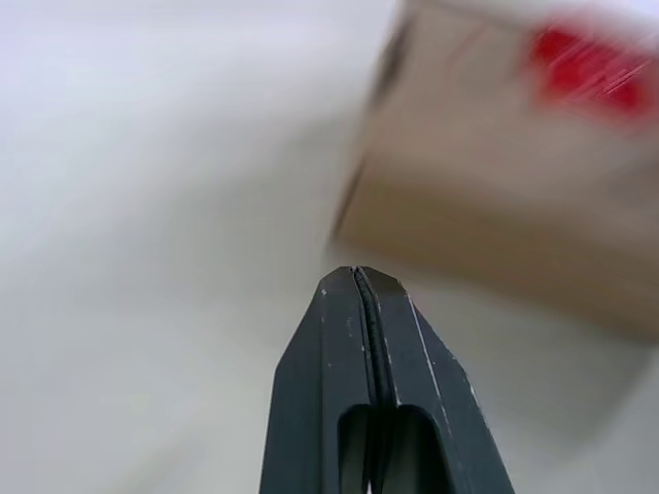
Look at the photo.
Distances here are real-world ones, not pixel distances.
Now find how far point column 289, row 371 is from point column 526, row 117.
10.8 cm.
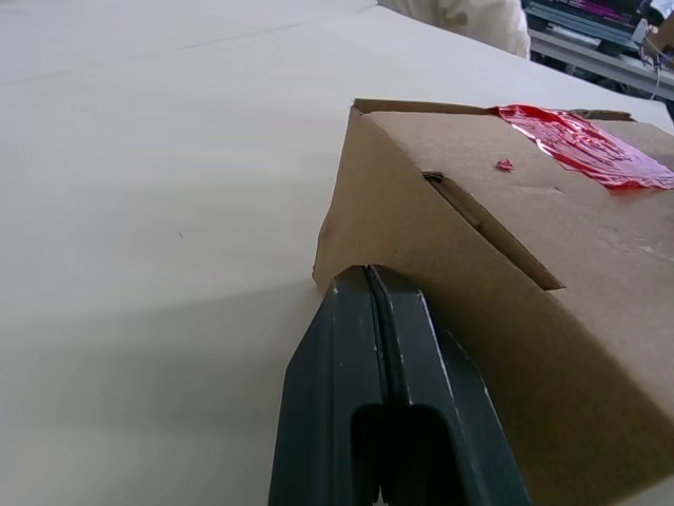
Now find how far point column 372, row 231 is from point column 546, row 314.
4.8 cm.
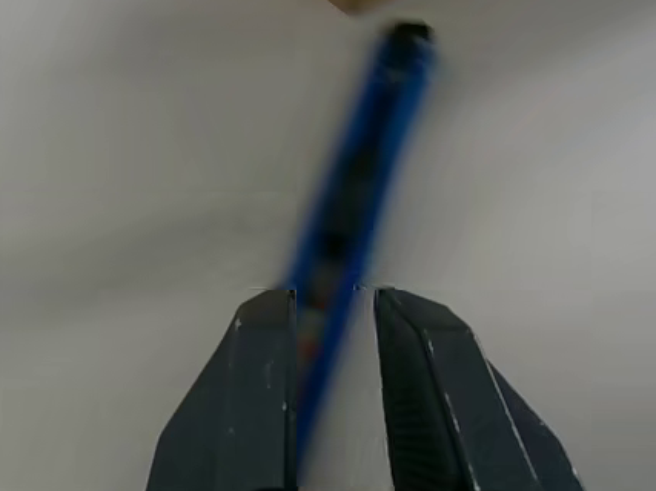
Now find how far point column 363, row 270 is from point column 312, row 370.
2.7 cm.
